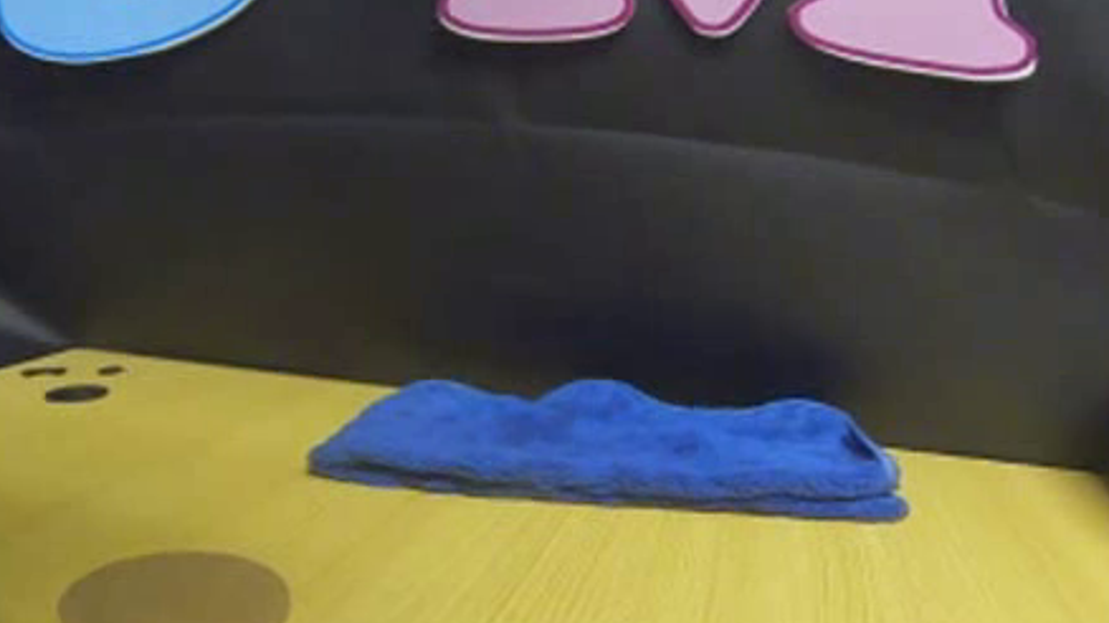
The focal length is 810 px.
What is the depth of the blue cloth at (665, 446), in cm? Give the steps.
Real span ≈ 35.0 cm
Opposite edges: (342, 425), (896, 462)
Span in pixels = sqrt((896 - 342)^2 + (462 - 425)^2) = 555 px
Depth = focal length * real span / span in pixels = 810 * 35.0 / 555 = 51.1 cm
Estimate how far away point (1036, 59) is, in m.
0.378
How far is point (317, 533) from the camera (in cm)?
40.3
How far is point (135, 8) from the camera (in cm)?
48.5
